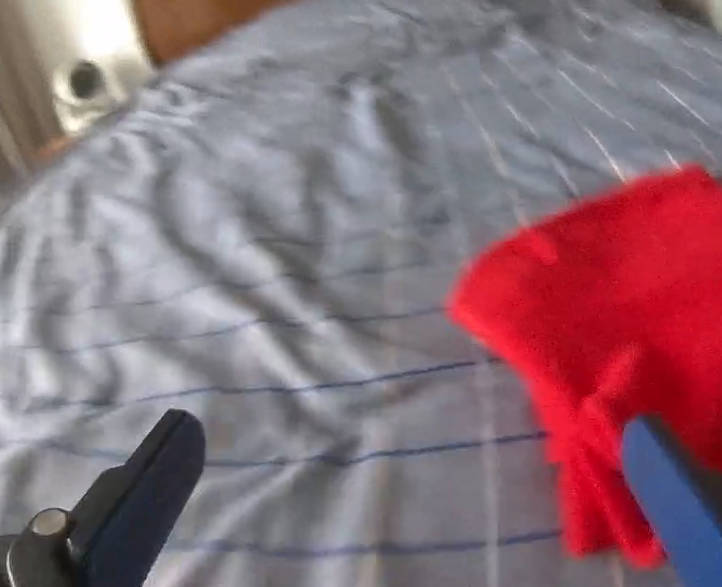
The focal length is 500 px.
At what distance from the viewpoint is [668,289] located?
0.224 metres

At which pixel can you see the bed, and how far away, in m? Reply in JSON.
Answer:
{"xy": [254, 222], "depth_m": 0.432}

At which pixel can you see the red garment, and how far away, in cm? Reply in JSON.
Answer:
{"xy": [683, 327], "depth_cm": 20.1}

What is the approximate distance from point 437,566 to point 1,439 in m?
0.312

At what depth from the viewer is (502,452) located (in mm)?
205

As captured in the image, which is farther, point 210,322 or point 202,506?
point 210,322

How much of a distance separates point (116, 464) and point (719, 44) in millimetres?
950

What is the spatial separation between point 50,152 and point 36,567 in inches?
82.06

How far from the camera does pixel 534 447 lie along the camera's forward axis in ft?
0.663

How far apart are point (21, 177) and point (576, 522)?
224.4 centimetres

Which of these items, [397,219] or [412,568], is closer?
[412,568]

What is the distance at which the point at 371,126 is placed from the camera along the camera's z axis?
55.9cm

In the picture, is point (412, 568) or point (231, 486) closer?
point (412, 568)

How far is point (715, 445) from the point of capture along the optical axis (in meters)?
0.154

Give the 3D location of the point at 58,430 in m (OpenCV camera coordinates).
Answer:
(-0.206, 0.092, 0.285)

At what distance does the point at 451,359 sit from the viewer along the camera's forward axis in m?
0.257

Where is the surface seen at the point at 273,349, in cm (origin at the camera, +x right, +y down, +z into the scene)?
(-5.3, 3.4, 30.0)

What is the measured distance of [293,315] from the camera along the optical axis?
31.8 cm

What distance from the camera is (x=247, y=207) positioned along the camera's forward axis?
46.4 centimetres
